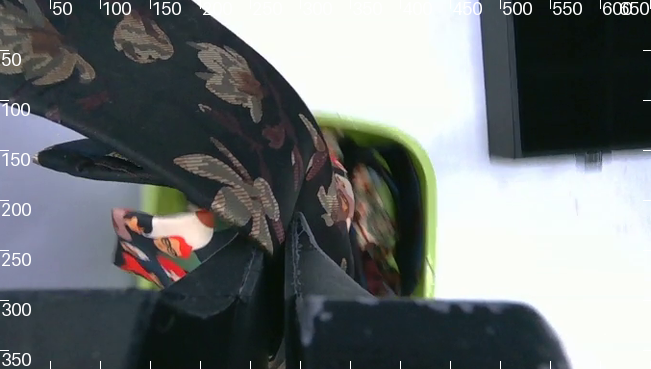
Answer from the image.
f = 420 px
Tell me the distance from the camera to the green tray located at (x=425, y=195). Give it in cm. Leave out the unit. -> 38.1
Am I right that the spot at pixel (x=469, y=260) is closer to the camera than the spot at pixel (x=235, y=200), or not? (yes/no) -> no
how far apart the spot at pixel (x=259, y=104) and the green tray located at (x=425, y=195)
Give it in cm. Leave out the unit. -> 28.3
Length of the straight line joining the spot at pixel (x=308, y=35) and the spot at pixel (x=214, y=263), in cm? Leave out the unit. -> 39.6
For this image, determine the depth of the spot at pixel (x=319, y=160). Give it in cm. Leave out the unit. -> 15.1
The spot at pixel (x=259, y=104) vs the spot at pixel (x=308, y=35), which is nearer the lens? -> spot at pixel (x=259, y=104)
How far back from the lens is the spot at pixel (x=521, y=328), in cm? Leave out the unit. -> 3.4
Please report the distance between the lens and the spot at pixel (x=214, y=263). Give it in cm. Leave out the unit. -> 9.2
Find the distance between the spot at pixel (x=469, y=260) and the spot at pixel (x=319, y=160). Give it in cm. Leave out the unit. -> 36.1
